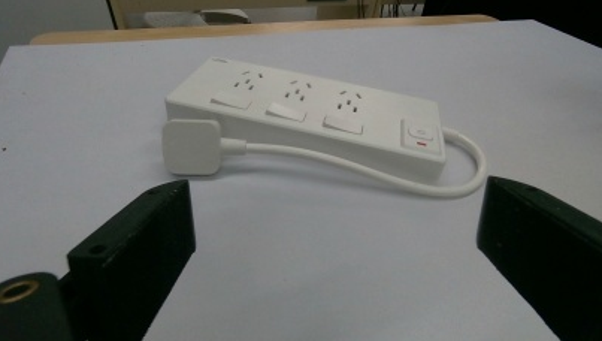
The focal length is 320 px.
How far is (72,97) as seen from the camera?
277mm

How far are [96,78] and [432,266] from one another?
0.327m

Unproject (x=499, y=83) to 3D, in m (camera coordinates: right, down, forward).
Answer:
(0.239, -0.105, 0.387)

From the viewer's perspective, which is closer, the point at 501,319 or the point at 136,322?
the point at 136,322

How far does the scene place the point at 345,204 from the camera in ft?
0.718

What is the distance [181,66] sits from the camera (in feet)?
1.106

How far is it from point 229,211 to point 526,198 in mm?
163

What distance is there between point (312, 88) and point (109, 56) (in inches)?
8.88

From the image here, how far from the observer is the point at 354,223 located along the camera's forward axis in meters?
0.207

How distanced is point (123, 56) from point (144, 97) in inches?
3.56

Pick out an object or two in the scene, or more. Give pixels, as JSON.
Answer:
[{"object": "cord", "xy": [481, 165]}]

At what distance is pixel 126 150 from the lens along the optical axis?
0.773 ft

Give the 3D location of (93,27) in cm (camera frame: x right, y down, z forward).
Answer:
(-73.9, -50.8, 114.1)

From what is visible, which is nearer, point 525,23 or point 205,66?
point 205,66

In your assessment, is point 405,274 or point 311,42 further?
point 311,42

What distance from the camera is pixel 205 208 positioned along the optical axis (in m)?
0.204

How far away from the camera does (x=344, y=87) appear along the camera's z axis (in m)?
0.286

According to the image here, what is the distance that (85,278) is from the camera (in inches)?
2.40
